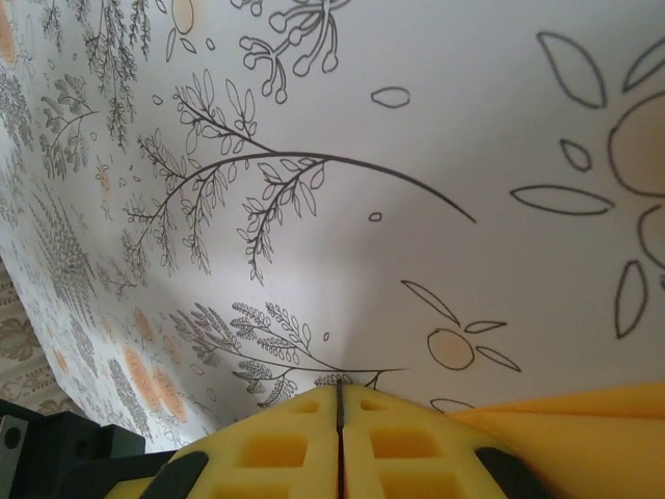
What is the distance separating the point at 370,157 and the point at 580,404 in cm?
4.8

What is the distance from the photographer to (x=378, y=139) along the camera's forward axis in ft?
0.212

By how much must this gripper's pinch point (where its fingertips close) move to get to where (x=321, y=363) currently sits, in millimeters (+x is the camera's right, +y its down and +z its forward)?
(-5, -8, 3)

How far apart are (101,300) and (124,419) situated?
13.5cm

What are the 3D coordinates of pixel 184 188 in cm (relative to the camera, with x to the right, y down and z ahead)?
(-4.3, -1.7, 11.6)

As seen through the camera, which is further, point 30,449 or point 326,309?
point 30,449

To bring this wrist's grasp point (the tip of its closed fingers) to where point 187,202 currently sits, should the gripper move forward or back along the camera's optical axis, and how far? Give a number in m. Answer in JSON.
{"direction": "forward", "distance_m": 0.024}

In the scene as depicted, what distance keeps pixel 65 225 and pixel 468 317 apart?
0.803 feet

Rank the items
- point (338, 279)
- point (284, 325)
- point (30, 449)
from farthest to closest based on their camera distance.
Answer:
point (30, 449) → point (284, 325) → point (338, 279)

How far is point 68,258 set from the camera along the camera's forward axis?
0.260m

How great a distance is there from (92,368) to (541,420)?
1.218 ft

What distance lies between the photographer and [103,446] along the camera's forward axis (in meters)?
0.152

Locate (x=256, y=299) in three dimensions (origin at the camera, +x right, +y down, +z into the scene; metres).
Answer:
(-0.021, 0.014, 0.108)

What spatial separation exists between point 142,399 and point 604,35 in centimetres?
27.5

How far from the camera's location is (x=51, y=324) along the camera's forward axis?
1.431 feet

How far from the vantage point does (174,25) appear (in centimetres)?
9.3

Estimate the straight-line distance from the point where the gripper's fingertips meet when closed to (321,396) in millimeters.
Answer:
13

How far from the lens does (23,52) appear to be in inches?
7.09

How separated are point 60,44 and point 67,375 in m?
0.479

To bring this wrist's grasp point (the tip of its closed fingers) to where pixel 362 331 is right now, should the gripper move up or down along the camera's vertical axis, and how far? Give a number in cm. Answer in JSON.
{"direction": "up", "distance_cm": 1.9}

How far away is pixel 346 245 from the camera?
0.255ft

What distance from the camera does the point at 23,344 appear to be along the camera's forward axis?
2.024 ft

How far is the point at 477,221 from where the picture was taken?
0.189 feet

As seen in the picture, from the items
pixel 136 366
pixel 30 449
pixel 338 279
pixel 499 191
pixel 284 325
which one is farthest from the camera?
pixel 136 366

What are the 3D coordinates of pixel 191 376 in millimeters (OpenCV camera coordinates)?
(-59, 53, 166)

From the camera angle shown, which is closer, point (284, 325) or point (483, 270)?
point (483, 270)

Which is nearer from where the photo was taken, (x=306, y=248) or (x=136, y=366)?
(x=306, y=248)
